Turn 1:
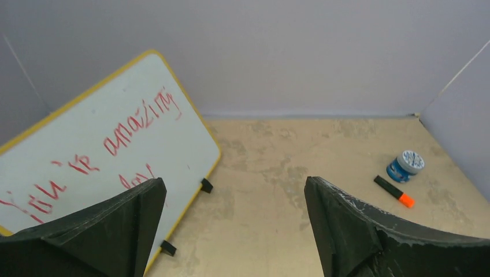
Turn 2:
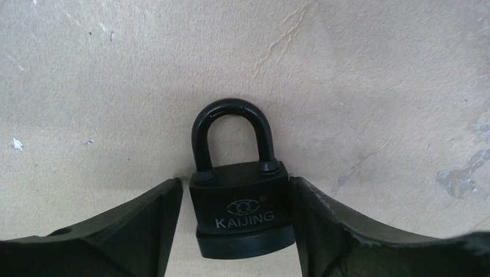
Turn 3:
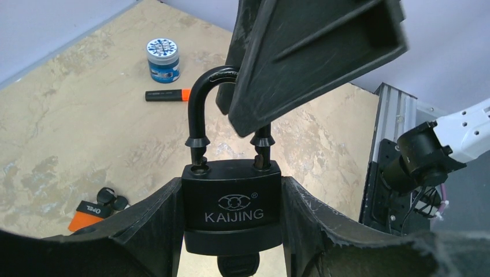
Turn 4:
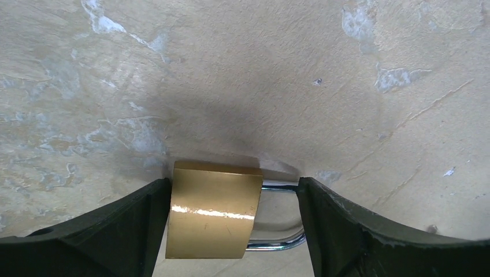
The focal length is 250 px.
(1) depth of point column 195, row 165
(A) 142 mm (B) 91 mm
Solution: (A) 142 mm
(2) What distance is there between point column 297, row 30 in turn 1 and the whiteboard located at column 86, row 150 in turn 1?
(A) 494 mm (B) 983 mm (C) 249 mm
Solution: (A) 494 mm
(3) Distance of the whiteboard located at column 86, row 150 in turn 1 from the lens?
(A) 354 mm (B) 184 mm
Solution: (A) 354 mm
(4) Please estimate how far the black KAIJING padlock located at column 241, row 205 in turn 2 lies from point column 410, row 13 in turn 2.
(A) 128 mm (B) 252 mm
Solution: (A) 128 mm
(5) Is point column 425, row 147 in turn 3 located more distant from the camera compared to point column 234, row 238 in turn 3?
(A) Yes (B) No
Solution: (A) Yes
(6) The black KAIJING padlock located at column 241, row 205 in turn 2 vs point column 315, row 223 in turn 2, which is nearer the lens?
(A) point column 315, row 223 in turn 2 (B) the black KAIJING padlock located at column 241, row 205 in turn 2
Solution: (A) point column 315, row 223 in turn 2
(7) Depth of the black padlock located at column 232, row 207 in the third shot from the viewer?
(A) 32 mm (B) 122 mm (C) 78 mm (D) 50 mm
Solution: (B) 122 mm
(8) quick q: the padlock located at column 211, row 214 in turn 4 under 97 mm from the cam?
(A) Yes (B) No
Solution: (B) No
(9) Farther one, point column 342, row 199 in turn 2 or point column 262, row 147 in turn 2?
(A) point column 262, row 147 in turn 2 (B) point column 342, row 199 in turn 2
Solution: (B) point column 342, row 199 in turn 2
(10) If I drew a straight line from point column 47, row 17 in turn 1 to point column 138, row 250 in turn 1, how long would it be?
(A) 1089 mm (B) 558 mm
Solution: (B) 558 mm
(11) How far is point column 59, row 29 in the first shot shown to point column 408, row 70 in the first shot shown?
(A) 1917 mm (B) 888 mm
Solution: (B) 888 mm
